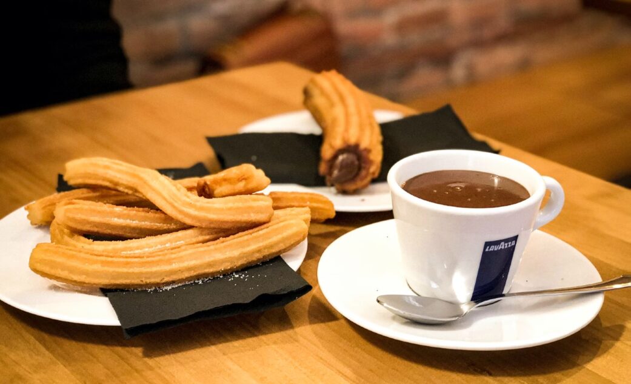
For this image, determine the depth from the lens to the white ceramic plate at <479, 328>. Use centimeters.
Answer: 59 centimetres
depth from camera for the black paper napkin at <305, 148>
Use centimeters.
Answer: 85 centimetres
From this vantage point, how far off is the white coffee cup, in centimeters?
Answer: 59 centimetres
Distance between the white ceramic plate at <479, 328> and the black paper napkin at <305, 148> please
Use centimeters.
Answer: 29 centimetres
